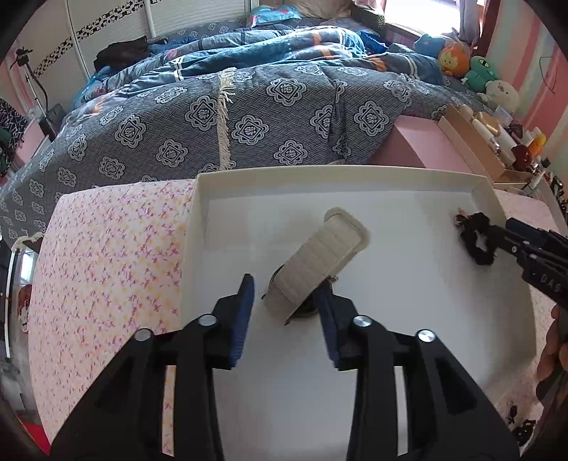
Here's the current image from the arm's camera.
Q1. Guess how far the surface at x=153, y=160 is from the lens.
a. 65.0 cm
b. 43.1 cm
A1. b.

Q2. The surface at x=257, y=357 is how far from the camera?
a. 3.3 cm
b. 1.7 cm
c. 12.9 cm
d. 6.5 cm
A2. c.

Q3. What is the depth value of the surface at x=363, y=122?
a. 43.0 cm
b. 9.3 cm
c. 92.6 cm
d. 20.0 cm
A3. a.

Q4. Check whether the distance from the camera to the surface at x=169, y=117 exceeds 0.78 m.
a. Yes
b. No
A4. b.

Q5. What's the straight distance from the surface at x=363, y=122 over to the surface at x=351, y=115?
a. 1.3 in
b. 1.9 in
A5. a.

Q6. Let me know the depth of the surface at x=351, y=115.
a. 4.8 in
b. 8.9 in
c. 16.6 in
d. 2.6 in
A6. c.

